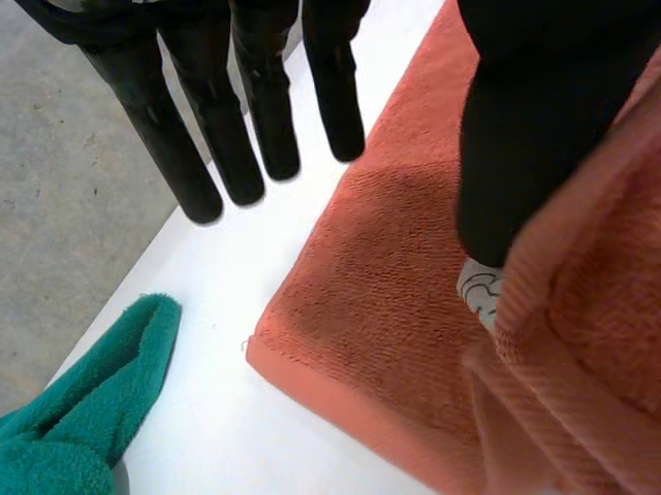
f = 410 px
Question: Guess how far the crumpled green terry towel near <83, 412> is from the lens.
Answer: About 25.6 cm from the camera.

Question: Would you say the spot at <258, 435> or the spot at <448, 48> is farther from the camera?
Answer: The spot at <448, 48> is farther.

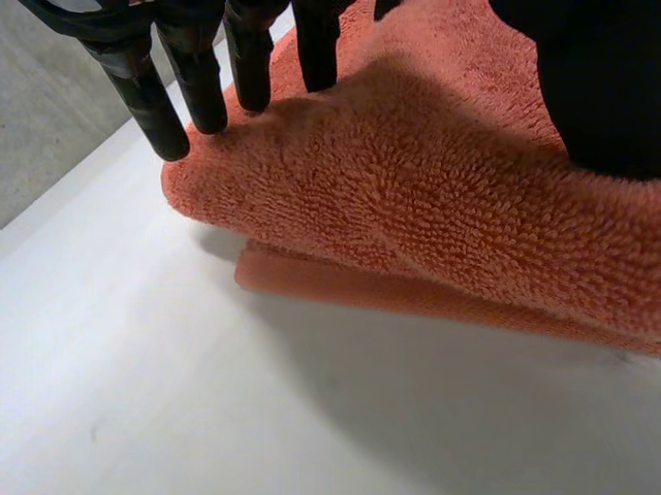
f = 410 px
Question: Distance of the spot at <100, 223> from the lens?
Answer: The spot at <100, 223> sits about 33.1 cm away.

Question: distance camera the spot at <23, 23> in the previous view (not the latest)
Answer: It's 49.4 cm away.

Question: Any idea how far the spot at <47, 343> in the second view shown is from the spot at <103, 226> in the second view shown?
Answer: Looks like 11.4 cm.

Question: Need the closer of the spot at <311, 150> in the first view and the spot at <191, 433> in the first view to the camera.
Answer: Looks like the spot at <191, 433> in the first view.

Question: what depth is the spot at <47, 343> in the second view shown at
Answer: The camera is 23.7 cm from the spot at <47, 343> in the second view shown.

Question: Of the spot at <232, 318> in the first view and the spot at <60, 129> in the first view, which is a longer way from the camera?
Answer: I think the spot at <60, 129> in the first view.

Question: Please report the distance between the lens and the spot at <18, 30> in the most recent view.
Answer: Estimated at 50.3 cm.

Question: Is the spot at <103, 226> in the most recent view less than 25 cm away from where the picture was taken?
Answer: No.

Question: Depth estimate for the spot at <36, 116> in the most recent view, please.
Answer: That's 53.6 cm.

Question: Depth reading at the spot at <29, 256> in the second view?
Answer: I'd say 36.2 cm.

